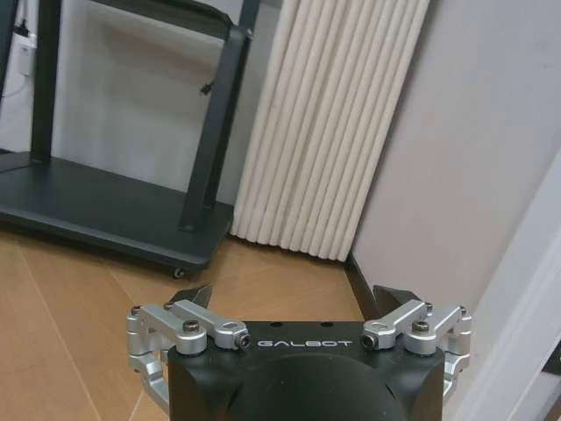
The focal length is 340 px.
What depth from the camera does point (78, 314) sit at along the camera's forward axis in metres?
0.61

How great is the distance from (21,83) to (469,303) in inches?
52.74

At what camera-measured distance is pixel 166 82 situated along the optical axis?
106.4 cm

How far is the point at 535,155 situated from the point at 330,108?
56.7cm

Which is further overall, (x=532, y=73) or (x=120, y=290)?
(x=120, y=290)

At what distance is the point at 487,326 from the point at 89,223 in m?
0.77

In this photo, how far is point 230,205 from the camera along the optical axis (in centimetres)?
112.0

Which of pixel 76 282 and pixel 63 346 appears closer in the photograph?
pixel 63 346

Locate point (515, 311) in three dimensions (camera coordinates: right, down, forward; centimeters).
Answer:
(29.9, 12.2, 42.3)

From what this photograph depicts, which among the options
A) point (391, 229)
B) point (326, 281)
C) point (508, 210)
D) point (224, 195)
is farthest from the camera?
point (224, 195)

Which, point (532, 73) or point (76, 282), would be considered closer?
point (532, 73)

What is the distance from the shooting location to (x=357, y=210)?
103.0 centimetres

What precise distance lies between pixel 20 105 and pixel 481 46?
128.8cm

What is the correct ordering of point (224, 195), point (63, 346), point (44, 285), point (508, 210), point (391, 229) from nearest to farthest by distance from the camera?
point (508, 210)
point (63, 346)
point (44, 285)
point (391, 229)
point (224, 195)

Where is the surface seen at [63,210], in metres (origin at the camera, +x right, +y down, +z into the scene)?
(-0.486, -0.007, 0.776)

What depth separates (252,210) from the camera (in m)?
1.03

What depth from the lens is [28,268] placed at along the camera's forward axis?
68.3 cm

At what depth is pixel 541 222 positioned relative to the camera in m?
0.41

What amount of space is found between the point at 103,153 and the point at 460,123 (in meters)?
1.05

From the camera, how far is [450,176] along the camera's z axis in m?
0.65

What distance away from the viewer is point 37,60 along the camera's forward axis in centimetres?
93.3

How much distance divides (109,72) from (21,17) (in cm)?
23.5

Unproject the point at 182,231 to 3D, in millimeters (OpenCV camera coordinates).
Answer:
(-231, 43, 845)
